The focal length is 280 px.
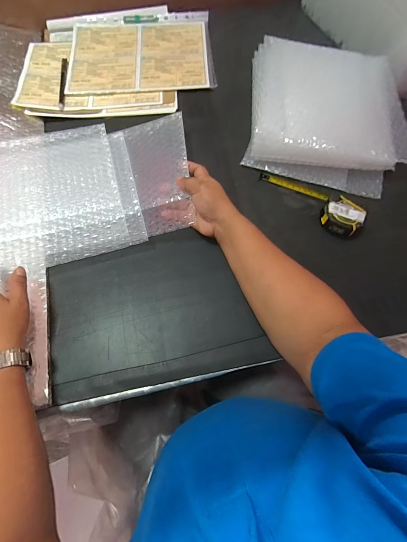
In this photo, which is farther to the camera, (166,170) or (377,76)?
(377,76)

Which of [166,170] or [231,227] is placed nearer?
[231,227]

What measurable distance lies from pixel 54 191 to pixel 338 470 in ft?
1.61

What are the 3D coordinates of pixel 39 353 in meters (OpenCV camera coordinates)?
(-0.229, 0.114, 0.378)

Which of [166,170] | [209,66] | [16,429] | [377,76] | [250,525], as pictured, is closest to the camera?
[250,525]

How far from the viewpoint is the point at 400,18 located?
0.50 meters

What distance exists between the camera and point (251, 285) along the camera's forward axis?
0.37 m

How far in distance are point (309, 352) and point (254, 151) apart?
0.32m

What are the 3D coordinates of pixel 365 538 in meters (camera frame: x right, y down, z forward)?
(0.088, 0.148, 0.165)

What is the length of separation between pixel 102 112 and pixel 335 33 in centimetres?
53.3

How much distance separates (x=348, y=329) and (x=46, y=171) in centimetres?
50.1

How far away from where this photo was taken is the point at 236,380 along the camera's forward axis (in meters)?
0.51

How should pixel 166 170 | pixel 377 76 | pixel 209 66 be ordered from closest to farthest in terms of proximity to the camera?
pixel 166 170, pixel 377 76, pixel 209 66

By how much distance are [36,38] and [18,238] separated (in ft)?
1.78

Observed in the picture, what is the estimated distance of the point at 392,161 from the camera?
1.473 ft

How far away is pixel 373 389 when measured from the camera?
0.828 feet

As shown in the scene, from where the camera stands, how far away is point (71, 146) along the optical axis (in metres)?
0.47

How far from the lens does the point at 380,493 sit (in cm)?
17.7

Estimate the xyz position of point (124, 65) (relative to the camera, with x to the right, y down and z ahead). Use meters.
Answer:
(-0.170, -0.441, 0.577)

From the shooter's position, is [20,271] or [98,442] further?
[98,442]

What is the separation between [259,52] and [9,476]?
0.73 m

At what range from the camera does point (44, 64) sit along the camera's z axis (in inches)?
22.66

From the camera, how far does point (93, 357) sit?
1.249 feet
